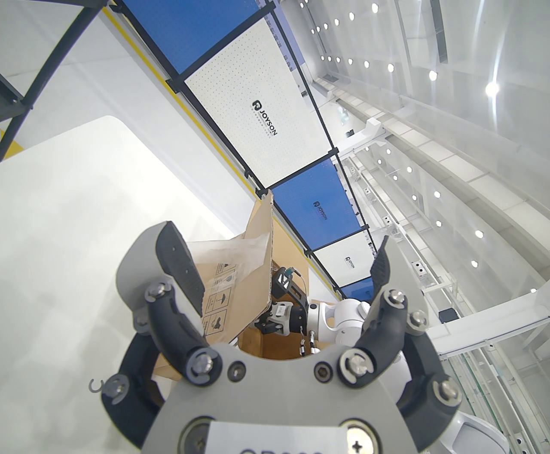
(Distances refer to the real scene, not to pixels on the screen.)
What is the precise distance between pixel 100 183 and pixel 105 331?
0.263 metres

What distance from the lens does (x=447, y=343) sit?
14.406 feet

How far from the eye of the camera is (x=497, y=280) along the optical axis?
4.686 m

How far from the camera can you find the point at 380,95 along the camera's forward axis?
6355 mm

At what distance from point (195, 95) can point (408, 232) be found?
7018 millimetres

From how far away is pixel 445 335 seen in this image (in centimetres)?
449.3

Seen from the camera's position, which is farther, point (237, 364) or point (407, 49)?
point (407, 49)

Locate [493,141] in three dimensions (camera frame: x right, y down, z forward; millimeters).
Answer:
(4411, -1783, 3886)

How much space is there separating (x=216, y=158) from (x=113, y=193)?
1.960 metres

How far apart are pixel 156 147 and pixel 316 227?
2411 mm

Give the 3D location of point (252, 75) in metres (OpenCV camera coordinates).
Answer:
(-0.274, -1.507, 1.985)

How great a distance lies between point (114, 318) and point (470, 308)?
24.030ft

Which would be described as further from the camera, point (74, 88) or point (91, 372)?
point (74, 88)

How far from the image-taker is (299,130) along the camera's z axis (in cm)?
230.9

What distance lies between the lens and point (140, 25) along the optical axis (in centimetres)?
169.8

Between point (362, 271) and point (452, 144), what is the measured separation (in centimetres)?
410.1

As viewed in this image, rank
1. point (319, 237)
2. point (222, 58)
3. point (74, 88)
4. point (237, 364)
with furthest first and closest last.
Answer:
1. point (319, 237)
2. point (222, 58)
3. point (74, 88)
4. point (237, 364)

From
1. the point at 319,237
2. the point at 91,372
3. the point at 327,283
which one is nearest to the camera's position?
the point at 91,372

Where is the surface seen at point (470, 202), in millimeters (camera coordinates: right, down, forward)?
(4611, -611, 4732)

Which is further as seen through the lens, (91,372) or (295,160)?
(295,160)

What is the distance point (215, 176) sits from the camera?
79.97 inches

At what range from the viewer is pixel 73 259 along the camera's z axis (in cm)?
28.7

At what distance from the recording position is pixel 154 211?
1.480ft
